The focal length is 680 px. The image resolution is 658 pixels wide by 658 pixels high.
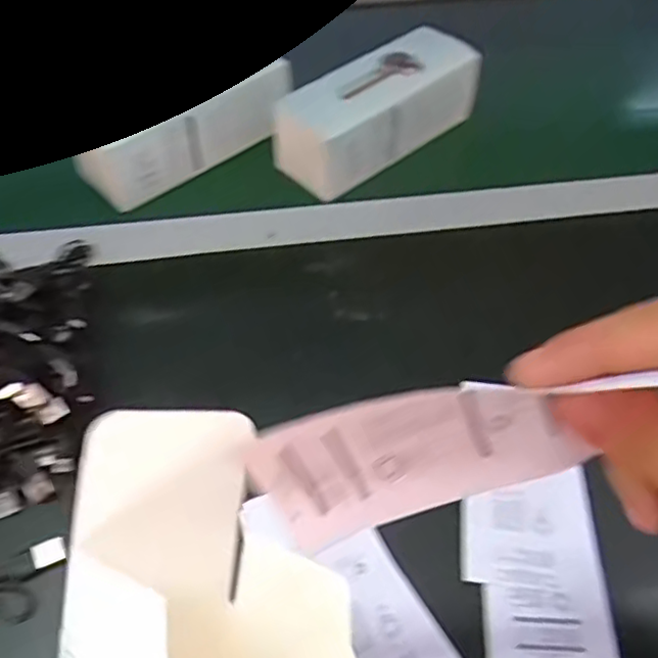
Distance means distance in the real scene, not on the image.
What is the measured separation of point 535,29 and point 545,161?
0.23 meters

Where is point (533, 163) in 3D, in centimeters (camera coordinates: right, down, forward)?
(37.9, -30.5, 125.2)

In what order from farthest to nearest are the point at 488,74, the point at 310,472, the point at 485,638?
1. the point at 488,74
2. the point at 485,638
3. the point at 310,472

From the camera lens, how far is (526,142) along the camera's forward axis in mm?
1243

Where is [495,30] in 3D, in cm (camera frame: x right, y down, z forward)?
(29.0, -52.3, 118.4)

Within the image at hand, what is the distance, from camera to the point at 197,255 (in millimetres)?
476

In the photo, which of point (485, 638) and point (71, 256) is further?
point (71, 256)

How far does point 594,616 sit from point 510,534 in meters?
0.05

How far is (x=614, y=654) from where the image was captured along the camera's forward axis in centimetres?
32.4

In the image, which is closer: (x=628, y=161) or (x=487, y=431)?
(x=487, y=431)

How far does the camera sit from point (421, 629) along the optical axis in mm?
322

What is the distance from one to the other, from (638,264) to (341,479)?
362 millimetres

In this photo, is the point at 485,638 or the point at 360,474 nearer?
the point at 360,474

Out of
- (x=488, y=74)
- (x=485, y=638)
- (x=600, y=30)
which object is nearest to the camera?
(x=485, y=638)

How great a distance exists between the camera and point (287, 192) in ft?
1.83

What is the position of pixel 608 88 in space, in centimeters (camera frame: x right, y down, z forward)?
(44.4, -38.2, 107.6)

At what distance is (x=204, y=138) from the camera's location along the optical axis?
51.3 centimetres

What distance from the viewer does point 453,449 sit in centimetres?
18.7

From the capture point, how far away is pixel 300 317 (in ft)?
1.47

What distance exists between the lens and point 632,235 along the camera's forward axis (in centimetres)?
45.9

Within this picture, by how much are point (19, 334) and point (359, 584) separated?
0.725 ft

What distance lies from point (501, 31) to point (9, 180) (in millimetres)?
874

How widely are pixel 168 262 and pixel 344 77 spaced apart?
19.0 cm
